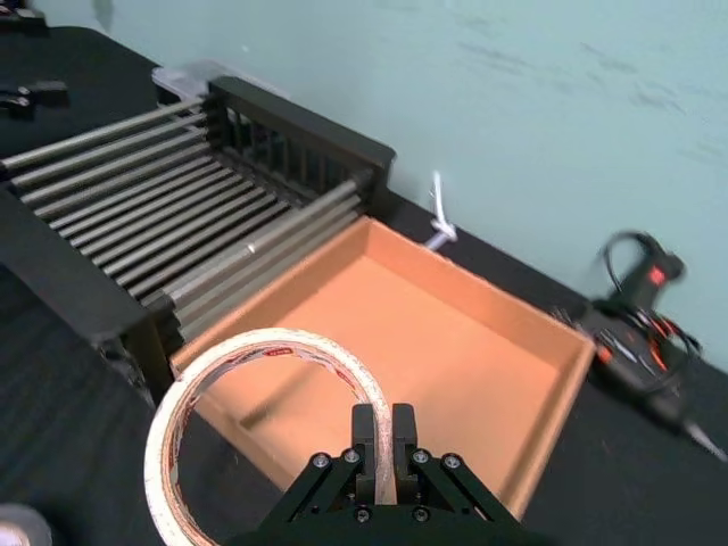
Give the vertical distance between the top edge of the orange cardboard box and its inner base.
approximately 38 millimeters
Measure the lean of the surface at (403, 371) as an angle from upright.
approximately 89°
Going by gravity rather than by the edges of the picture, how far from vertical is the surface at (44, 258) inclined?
approximately 89°
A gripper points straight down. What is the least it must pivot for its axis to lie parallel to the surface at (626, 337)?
approximately 64°
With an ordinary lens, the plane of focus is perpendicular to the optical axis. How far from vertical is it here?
approximately 43°
